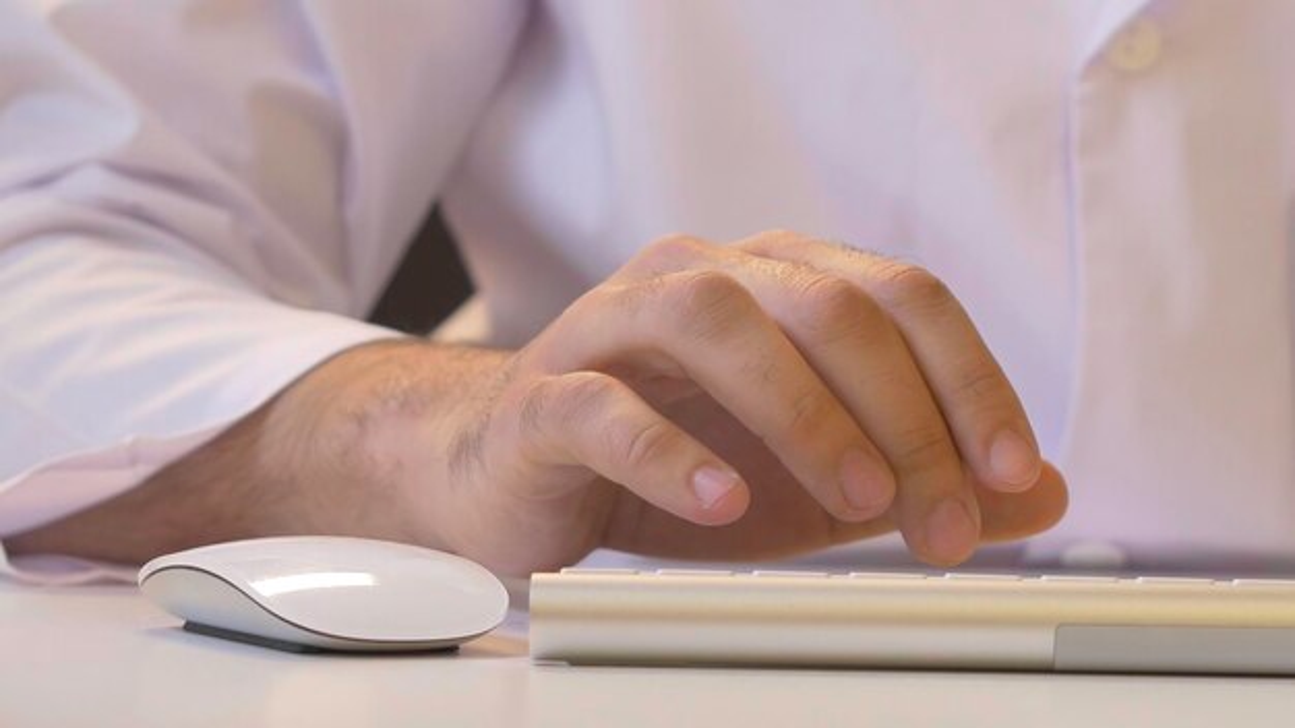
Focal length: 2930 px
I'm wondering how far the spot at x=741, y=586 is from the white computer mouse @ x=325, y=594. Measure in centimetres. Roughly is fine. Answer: 12 cm
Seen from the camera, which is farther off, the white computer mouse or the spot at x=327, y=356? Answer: The spot at x=327, y=356
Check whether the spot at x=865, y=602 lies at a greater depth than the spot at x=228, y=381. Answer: No
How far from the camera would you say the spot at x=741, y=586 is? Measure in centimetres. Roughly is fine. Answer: 77 cm
